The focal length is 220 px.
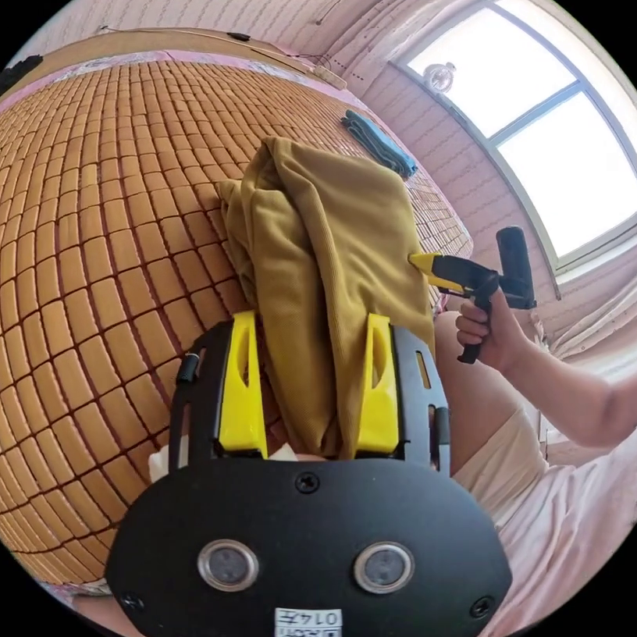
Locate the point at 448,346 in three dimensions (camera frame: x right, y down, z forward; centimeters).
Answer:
(22.2, 5.0, 33.7)

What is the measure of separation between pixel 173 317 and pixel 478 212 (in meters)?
1.619

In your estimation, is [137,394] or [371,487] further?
[137,394]

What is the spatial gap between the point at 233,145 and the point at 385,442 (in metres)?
0.336

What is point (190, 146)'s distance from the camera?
0.182 m

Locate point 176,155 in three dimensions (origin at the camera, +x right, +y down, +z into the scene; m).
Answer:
(-0.157, -0.178, 0.170)

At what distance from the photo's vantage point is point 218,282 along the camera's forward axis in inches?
6.29

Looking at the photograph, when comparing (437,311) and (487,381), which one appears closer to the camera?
(487,381)

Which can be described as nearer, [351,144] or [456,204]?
[351,144]

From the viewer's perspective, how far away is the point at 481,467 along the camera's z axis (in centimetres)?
19.6

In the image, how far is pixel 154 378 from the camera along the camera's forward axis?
114 millimetres

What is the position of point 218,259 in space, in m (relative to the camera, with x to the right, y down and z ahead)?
(-0.081, -0.047, 0.163)

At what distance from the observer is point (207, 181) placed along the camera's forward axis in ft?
0.590

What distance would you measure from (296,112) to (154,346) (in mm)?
539

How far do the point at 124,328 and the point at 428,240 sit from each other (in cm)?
55.6

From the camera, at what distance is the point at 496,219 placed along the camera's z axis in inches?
40.43

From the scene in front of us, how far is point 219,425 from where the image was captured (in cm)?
6.4

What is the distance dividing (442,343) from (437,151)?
1.464m

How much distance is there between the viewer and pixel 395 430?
0.215 feet

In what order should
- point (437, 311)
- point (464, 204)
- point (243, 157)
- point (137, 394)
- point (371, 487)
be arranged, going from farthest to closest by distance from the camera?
point (464, 204)
point (437, 311)
point (243, 157)
point (137, 394)
point (371, 487)

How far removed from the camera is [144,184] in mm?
140

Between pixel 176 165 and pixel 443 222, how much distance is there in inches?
29.02

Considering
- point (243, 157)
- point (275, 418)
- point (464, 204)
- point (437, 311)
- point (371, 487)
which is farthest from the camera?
point (464, 204)
